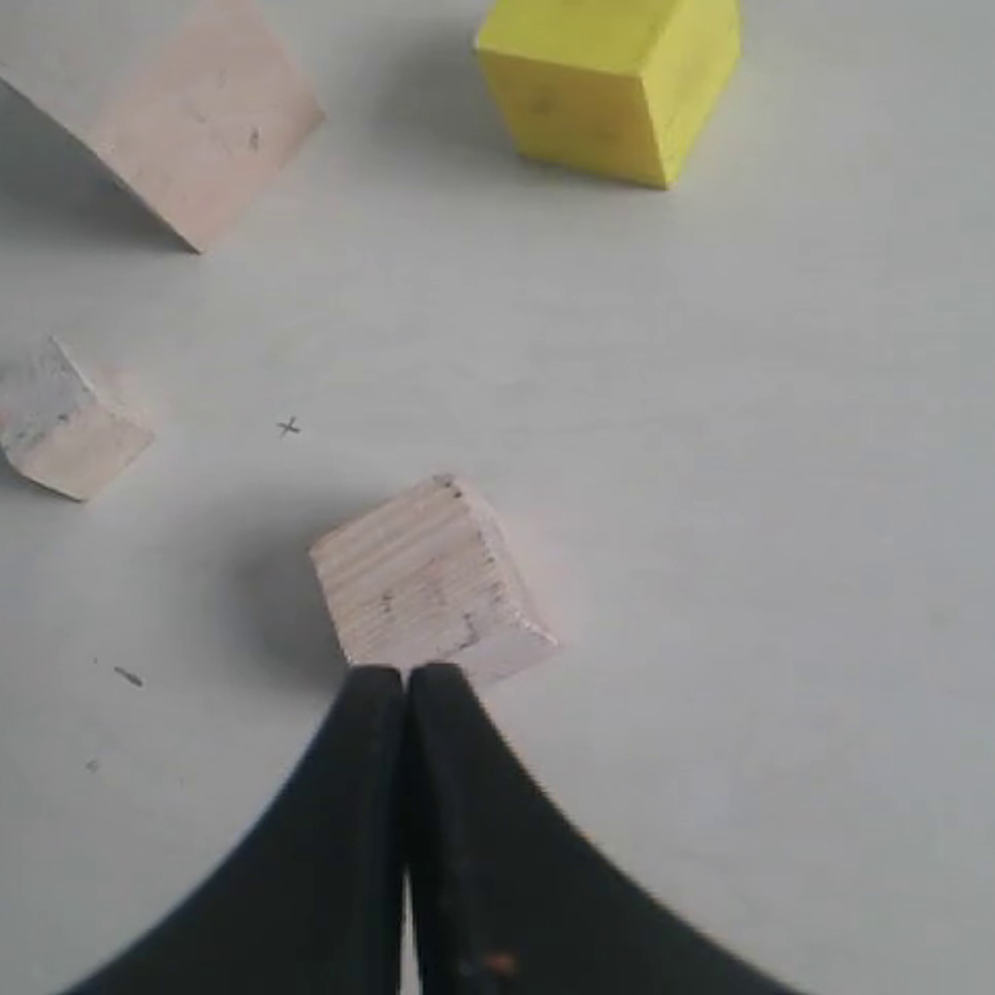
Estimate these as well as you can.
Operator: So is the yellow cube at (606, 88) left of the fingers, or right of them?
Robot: right
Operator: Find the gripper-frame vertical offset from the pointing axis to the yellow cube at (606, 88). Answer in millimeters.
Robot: 70 mm up
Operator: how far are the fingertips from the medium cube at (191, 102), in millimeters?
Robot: about 318 mm
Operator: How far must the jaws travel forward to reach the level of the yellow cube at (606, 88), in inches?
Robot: about 9.3 in
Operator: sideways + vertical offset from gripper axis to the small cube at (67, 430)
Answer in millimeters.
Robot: 117 mm left, then 47 mm down
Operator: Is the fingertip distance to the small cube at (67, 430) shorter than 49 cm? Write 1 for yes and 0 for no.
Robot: 1
